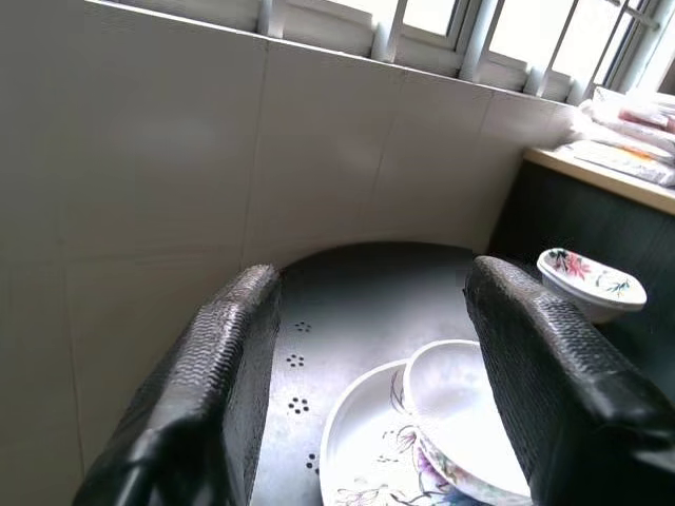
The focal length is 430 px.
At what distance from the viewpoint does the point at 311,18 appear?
542mm

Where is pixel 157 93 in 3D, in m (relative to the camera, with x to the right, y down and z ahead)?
(-0.167, -0.148, 0.404)

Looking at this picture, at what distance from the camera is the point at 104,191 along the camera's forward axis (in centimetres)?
41.9

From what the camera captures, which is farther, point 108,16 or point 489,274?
point 108,16

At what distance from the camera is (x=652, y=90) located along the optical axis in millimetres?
987

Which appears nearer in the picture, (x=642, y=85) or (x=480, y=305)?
(x=480, y=305)

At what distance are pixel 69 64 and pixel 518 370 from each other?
418mm

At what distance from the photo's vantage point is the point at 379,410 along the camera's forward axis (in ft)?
1.033

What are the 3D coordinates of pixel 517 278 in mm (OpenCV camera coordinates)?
(35, 6, 83)

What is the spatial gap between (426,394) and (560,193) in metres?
0.592

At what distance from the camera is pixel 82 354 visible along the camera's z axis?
48.7 cm

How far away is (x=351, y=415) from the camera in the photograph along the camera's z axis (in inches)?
11.74

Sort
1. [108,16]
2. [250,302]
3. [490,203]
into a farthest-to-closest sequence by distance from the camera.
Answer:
1. [490,203]
2. [108,16]
3. [250,302]

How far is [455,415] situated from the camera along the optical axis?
32.4cm

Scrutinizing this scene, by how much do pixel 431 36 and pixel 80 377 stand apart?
680 mm

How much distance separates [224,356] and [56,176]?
1.354ft

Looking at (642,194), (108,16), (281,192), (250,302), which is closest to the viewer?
(250,302)

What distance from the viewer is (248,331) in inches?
2.77

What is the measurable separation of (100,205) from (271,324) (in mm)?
404

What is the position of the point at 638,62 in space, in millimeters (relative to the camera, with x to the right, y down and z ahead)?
(707, -437, 998)

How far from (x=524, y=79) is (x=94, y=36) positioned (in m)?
0.776

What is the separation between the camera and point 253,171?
499 millimetres

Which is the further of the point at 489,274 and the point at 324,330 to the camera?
the point at 324,330
